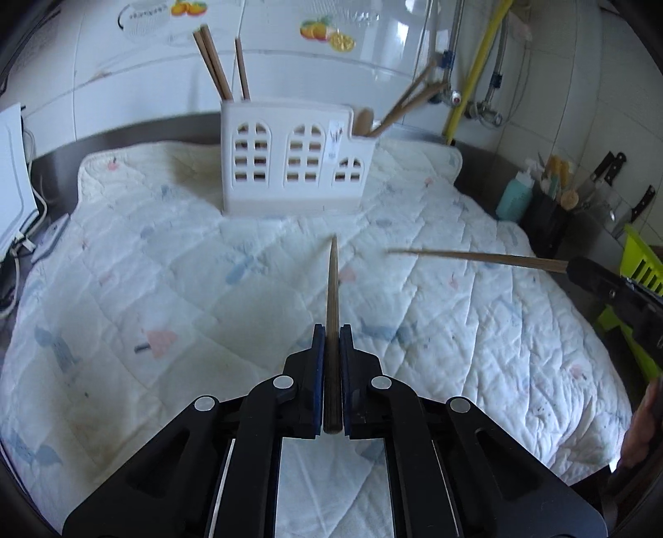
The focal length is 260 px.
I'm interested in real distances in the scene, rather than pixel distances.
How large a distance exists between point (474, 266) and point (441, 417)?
0.282 metres

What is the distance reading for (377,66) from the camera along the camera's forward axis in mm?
357

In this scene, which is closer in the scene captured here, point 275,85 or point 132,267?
point 132,267

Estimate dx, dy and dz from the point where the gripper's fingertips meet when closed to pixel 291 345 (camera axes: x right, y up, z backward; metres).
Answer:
(-0.032, -0.023, -0.051)

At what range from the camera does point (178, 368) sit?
0.146 metres

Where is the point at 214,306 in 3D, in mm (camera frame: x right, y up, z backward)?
(-99, -32, -193)

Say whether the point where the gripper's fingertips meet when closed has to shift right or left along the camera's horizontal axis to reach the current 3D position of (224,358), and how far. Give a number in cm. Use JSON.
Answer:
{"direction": "left", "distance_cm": 7.8}

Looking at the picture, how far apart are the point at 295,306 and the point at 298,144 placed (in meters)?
0.179

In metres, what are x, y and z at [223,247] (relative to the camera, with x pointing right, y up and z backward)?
(-0.116, 0.021, -0.250)

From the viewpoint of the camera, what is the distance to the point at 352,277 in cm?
24.8

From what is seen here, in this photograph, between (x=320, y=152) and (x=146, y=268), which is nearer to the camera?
(x=146, y=268)

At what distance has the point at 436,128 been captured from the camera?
0.474 metres

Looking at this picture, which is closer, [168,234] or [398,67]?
[168,234]

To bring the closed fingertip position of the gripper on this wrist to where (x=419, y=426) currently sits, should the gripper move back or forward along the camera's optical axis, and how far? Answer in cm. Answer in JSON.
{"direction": "back", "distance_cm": 7.3}

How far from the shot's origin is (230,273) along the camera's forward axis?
22.5 centimetres

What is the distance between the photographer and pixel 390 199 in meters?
0.411

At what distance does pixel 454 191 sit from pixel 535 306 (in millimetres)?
348

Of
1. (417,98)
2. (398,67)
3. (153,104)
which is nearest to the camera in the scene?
(417,98)

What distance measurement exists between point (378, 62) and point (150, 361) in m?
0.537

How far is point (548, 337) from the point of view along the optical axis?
21.7 cm

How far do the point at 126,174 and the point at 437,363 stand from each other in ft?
1.678

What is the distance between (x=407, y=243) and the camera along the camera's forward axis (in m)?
0.313

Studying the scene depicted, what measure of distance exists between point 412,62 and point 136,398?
0.616 metres

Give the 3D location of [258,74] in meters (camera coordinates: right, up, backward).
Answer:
(-0.125, 0.318, -0.318)

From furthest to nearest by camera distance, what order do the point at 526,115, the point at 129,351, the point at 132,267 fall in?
the point at 526,115 → the point at 132,267 → the point at 129,351

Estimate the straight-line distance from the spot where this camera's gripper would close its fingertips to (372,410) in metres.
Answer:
0.063

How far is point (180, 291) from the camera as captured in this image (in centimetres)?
19.6
